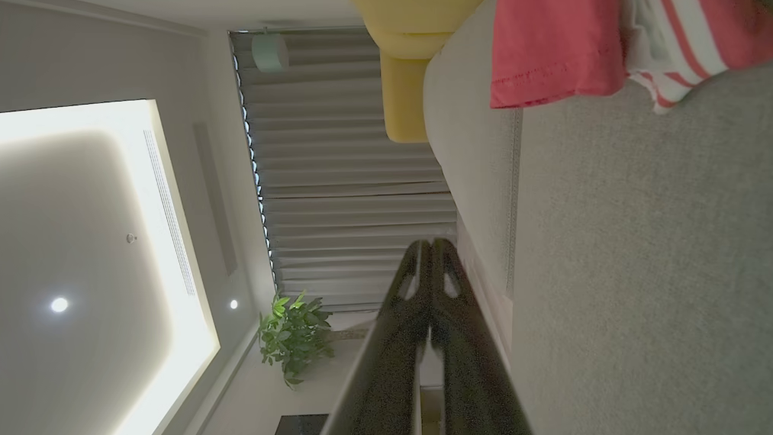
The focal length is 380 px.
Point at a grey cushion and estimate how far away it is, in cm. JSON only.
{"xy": [472, 132], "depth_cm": 72.4}
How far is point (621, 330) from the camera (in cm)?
19.6
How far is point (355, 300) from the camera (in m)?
4.25
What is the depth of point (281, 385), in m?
3.30
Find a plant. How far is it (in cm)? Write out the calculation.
Location: (292, 333)
Endpoints: (259, 343), (326, 338)
Size in the image = sqrt((326 - 259)**2 + (343 - 338)**2) = 67 px
True size ~ 59.0 cm
Distance from the camera = focal length * true size / size in the image = 380 * 59.0 / 67 = 334.6 cm
